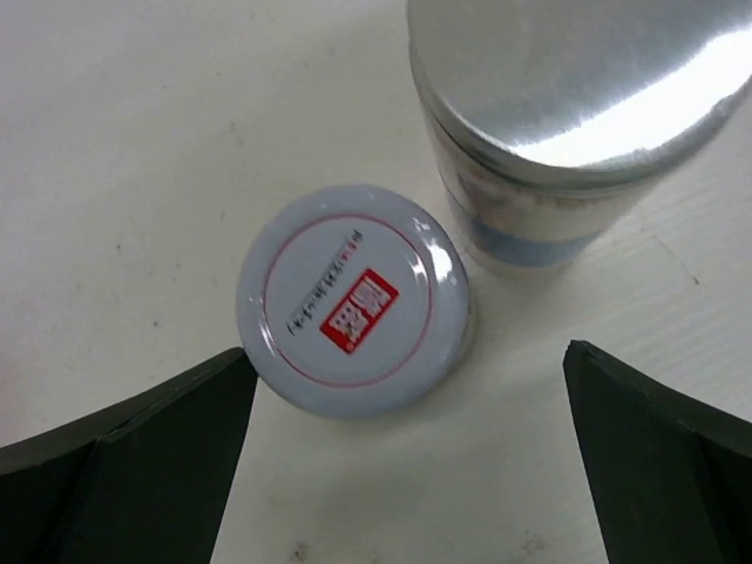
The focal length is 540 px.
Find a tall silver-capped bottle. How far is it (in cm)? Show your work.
Location: (590, 76)
Opposite edges: (425, 114), (732, 114)
Size in the image = 732 - 425 = 307 px
True size: about 4.9 cm
Distance from the camera = focal length * true size / size in the image = 540 * 4.9 / 307 = 8.6 cm
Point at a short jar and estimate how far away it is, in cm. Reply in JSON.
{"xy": [354, 300], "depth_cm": 14.0}
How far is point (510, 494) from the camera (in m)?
0.221
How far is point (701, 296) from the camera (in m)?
0.220
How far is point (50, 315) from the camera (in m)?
0.251
